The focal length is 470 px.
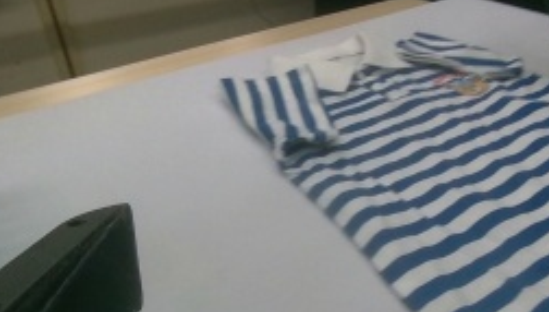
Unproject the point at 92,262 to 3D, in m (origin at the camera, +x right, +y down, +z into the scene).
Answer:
(-0.029, 0.018, 0.078)

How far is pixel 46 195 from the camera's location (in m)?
0.303

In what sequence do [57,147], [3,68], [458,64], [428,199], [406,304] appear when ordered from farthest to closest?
[3,68] → [458,64] → [57,147] → [428,199] → [406,304]

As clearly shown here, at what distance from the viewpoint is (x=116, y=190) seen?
0.303m

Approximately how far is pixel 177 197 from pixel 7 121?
187 millimetres

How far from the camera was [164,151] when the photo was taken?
1.118ft

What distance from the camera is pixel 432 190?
11.07 inches

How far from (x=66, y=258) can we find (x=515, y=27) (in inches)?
22.42

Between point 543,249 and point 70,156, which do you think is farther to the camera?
point 70,156

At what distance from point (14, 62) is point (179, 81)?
1108mm

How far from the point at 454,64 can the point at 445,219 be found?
0.743ft

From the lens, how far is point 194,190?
298 millimetres

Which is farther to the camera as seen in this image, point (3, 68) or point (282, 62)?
point (3, 68)

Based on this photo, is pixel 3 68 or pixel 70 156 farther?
pixel 3 68

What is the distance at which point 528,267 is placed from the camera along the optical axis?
224mm

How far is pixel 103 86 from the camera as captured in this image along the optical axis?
1.613 ft

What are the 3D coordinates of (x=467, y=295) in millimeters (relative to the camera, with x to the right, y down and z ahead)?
(91, 66, 213)

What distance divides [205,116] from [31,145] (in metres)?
0.127

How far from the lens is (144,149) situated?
34.4 centimetres

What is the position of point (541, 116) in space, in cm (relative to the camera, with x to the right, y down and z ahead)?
(20.6, -3.0, 35.1)

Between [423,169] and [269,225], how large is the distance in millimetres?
110

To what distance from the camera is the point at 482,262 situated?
0.229m

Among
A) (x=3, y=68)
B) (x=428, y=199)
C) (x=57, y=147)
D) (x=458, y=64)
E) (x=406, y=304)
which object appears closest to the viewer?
(x=406, y=304)
